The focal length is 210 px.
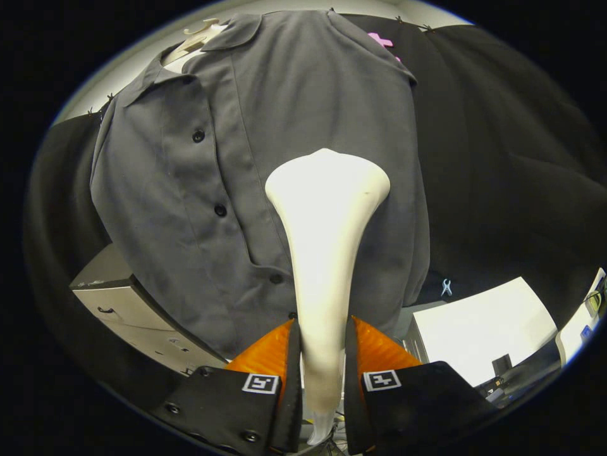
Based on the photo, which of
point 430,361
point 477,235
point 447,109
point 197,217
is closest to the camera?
point 197,217

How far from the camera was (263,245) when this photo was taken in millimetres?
231

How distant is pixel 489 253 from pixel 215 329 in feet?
4.517

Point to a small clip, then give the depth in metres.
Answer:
(446, 287), 1.069 metres

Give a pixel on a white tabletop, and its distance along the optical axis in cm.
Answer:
(481, 330), 39.5 cm

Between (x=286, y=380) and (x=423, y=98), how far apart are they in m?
1.042

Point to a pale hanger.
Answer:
[200,38]

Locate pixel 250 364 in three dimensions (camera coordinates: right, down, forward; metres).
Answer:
(-0.028, 0.074, 0.076)

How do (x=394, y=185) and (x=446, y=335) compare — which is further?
(x=446, y=335)

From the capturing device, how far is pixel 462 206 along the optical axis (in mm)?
802

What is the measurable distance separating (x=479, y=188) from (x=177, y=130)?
114.1 cm

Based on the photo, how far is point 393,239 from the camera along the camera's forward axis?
212 millimetres

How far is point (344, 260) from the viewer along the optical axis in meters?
0.132

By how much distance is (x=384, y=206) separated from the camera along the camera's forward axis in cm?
19.7

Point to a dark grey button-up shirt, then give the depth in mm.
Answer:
(291, 146), 192 mm

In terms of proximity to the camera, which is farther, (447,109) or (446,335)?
(447,109)

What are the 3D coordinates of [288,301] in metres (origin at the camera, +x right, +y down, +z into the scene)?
(-0.022, 0.111, 0.259)

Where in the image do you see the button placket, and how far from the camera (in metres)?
(219, 210), 0.220 metres

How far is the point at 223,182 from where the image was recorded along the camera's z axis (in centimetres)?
20.7

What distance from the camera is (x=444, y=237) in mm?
905

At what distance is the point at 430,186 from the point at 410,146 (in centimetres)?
82.2

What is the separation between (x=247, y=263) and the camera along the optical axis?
23.9 cm

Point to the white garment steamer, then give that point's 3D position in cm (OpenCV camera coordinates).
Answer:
(324, 253), at (1.3, 1.9, 13.1)
